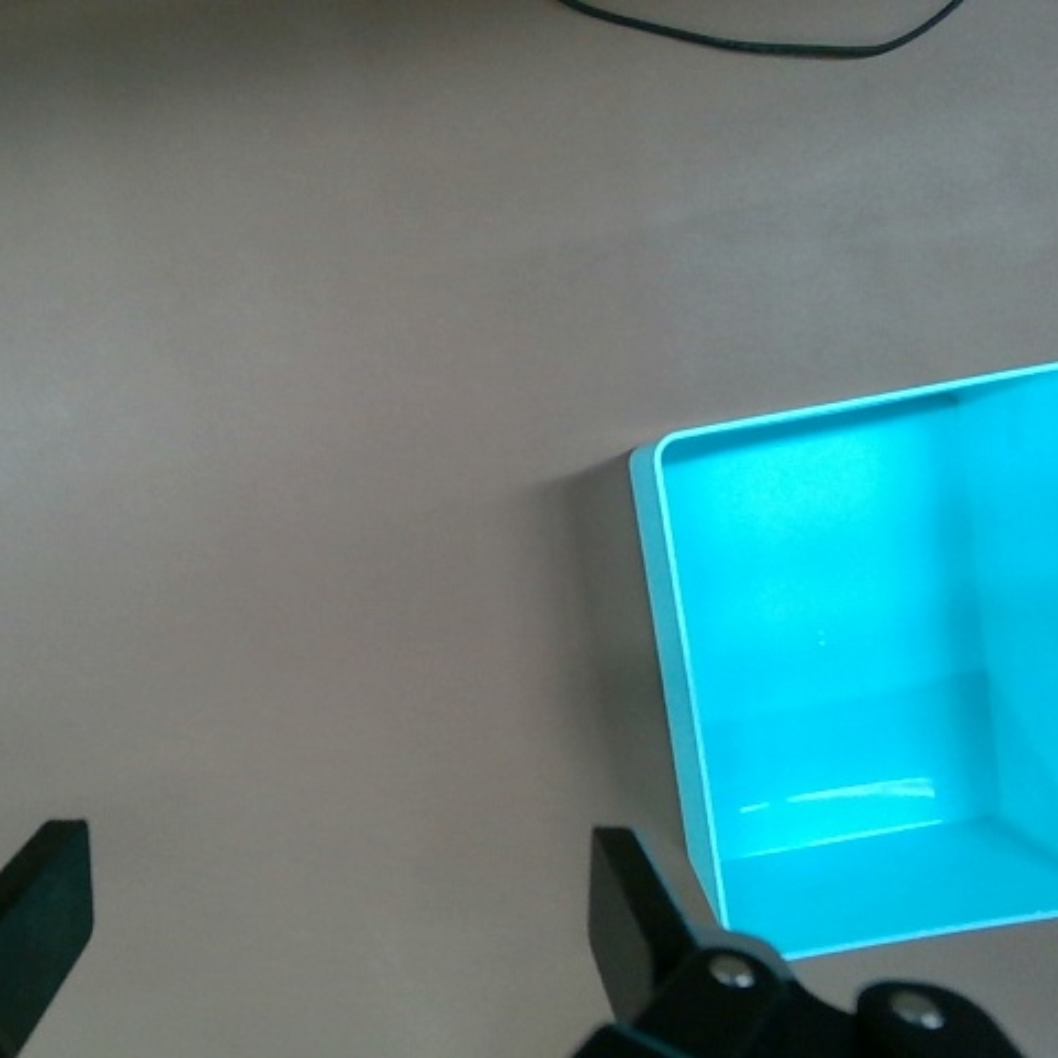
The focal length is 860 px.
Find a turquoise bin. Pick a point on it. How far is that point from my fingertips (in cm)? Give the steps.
Where the fingertips would meet: pixel (348, 843), depth ≈ 16.4 cm
Turquoise bin: pixel (876, 578), depth ≈ 58.2 cm
Forward = object depth - fingertip depth = 58.2 - 16.4 = 41.8 cm
Right of the fingertips ≈ 33.5 cm
Down from the fingertips ≈ -2.8 cm
Distance = sqrt(forward^2 + right^2 + down^2) = sqrt(41.8^2 + 33.5^2 + (-2.8)^2) = 53.6 cm
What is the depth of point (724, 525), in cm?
57.8
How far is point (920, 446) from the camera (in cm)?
57.1
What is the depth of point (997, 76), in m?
0.543
